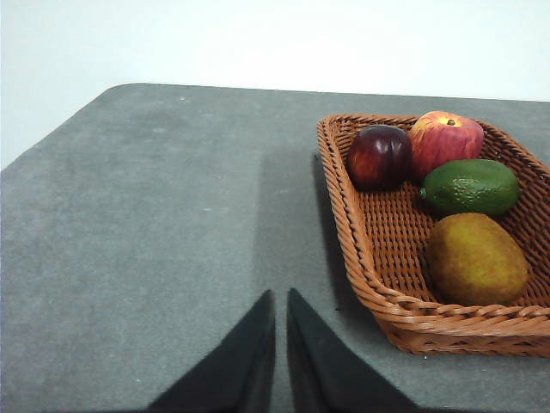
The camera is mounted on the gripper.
Q: Tell me which of pixel column 164, row 109 and pixel column 178, row 237 sits nearer to the lens.
A: pixel column 178, row 237
Q: Quick one: pixel column 43, row 177 or pixel column 345, row 334, which is farther out from the camera?
A: pixel column 43, row 177
Q: What is the distance between the camera and pixel column 254, row 162? Use millimetres.
A: 464
Q: Is pixel column 91, row 142 at less than 200 mm from the camera? Answer yes or no.
A: no
Q: Is pixel column 166, row 301 more than 600 mm from where the picture was taken? Answer yes or no.
A: no
